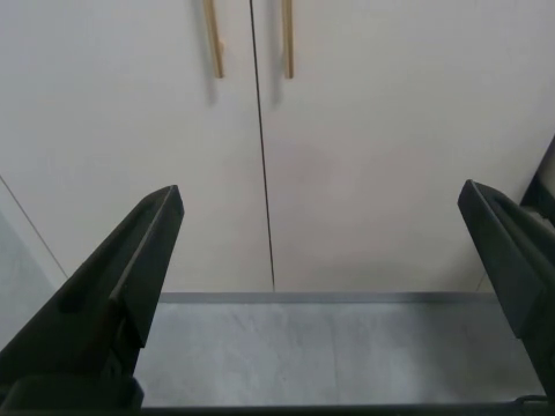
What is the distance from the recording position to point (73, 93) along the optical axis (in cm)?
45.1

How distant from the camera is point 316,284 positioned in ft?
2.260

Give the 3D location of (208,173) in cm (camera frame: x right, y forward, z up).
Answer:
(-9.3, 52.3, 4.7)

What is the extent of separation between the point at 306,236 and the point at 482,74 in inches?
13.00

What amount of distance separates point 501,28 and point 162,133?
40.2 cm

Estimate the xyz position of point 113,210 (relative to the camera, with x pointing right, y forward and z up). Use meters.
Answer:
(-0.251, 0.591, -0.005)

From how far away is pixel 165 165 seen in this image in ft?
1.699

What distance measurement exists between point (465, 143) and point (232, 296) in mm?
515

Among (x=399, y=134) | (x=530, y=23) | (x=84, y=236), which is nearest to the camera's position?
(x=530, y=23)

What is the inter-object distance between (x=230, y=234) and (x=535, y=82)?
458mm

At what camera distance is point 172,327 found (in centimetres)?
74.8

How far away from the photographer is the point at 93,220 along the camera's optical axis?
1.987ft

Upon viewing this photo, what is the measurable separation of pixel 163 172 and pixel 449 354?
59.9 centimetres

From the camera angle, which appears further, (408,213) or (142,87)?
(408,213)

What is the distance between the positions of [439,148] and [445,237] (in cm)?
16.0

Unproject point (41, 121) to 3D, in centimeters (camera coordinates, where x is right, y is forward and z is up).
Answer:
(-29.5, 48.2, 10.8)

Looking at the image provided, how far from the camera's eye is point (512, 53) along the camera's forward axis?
395 millimetres

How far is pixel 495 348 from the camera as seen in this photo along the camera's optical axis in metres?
0.687

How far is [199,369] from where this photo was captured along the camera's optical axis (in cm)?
68.9

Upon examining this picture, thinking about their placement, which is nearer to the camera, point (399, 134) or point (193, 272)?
point (399, 134)

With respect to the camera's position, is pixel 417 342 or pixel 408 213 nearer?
pixel 408 213

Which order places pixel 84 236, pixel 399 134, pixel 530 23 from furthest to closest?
pixel 84 236 > pixel 399 134 > pixel 530 23

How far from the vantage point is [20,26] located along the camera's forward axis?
40.7 centimetres
